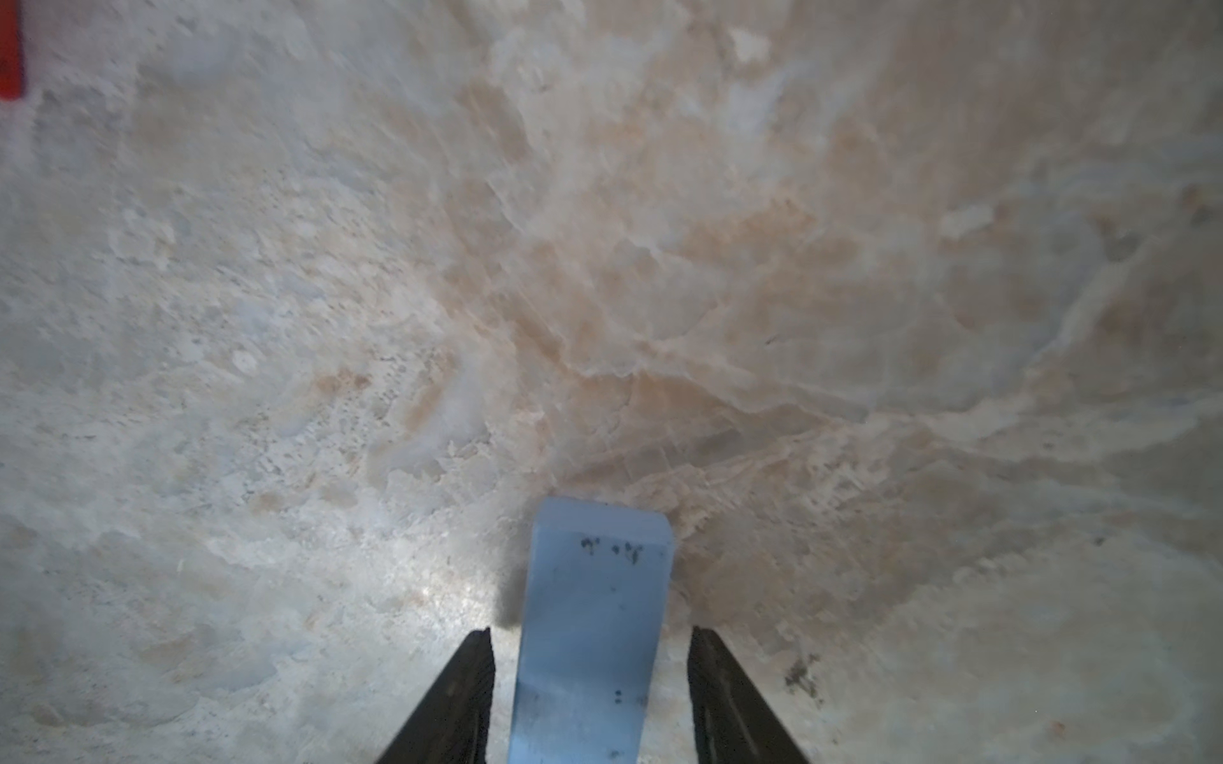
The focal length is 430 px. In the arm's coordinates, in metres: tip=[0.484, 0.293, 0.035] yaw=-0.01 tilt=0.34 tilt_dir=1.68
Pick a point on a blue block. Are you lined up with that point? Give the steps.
Blue block: pixel (600, 550)
Spot straight below the gripper: (583, 657)
Offset right in the picture ≈ 0.004 m
Offset up in the picture ≈ 0.025 m
Picture right, in the arm's axes = (cos(yaw), sin(yaw)) = (cos(-0.01), sin(-0.01)) = (1.000, -0.010)
Picture up, in the arm's axes = (-sin(yaw), cos(yaw)) = (0.010, 1.000)
Move = offset right × picture right + offset up × picture up = 0.004 × (1.000, -0.010) + 0.025 × (0.010, 1.000) = (0.004, 0.025) m
New position = tip + move = (0.484, 0.293) + (0.004, 0.025) = (0.488, 0.318) m
Length of the move = √(0.004² + 0.025²) = 0.025 m
Lined up (within 0.02 m)? 0.025 ≥ 0.02, so no
